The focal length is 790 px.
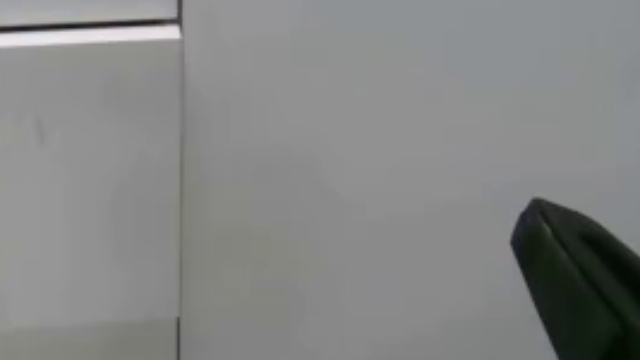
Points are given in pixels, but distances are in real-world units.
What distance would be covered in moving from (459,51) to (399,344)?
25.1 centimetres

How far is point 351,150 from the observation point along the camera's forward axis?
0.53 meters

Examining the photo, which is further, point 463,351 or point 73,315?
point 463,351

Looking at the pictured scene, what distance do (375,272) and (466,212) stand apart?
7.7 cm

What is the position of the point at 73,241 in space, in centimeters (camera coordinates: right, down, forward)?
(-16.1, 3.9, 49.3)

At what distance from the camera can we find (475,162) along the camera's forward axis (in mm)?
565

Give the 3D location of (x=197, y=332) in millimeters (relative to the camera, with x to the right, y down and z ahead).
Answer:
(-93, 115, 584)

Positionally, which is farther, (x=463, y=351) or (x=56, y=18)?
(x=463, y=351)

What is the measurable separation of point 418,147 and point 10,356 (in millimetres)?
326

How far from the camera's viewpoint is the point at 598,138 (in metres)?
0.58

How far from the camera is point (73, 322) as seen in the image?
530mm

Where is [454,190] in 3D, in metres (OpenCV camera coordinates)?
(0.089, 0.009, 0.575)

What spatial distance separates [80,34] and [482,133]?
10.66 inches

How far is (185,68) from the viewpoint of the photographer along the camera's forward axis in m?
0.47

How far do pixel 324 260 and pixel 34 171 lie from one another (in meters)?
0.22

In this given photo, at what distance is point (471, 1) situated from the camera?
497 mm

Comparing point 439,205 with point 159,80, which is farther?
point 439,205

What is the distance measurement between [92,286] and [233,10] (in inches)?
8.12

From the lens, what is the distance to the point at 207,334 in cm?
58.6

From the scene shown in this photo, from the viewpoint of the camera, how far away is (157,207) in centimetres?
50.1

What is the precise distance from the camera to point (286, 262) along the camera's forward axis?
0.57 metres
